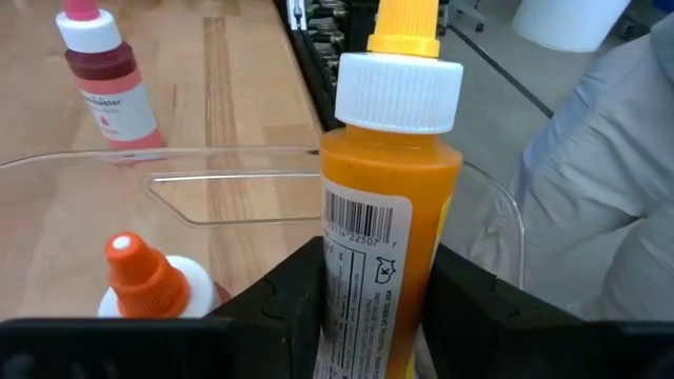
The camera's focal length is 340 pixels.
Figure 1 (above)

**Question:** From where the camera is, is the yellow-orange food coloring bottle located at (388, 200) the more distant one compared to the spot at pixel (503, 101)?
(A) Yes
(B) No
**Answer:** B

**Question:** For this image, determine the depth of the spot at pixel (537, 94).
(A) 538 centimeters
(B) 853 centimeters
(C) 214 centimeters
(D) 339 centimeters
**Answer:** C

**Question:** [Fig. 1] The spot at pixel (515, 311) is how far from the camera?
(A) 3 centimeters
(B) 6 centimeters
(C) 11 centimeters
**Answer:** B

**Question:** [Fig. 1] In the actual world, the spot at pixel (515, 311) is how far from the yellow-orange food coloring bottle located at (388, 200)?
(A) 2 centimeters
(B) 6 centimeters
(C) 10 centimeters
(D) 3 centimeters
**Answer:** D

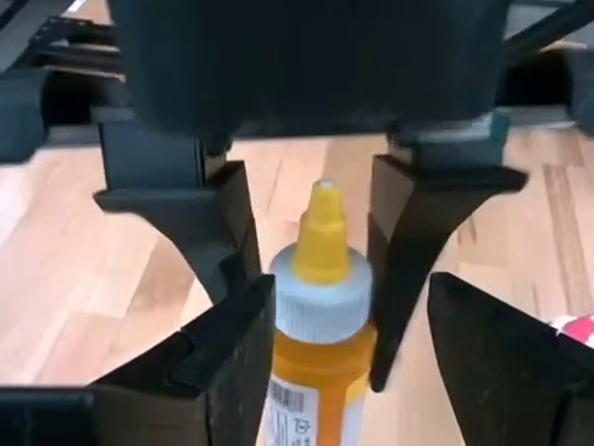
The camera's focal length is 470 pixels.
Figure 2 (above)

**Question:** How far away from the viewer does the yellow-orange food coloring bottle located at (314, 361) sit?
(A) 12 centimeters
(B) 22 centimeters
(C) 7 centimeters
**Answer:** A

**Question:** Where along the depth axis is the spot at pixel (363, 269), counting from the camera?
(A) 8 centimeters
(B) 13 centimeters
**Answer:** B

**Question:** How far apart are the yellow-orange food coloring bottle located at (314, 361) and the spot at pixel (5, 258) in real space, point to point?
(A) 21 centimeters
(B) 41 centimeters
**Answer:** B

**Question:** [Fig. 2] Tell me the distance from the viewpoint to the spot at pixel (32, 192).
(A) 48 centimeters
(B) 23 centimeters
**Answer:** A

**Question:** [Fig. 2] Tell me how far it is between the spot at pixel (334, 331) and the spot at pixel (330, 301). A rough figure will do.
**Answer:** 1 centimeter.

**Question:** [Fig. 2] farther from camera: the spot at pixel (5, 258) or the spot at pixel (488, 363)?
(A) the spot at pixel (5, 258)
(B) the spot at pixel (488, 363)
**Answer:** A

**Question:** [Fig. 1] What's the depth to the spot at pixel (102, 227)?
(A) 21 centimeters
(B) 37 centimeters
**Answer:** A

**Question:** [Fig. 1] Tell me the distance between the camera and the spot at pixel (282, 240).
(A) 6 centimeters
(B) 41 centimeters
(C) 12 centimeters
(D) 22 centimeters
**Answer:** D

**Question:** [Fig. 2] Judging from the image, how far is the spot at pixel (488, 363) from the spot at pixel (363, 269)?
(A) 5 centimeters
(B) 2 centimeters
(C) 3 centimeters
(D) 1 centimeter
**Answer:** A

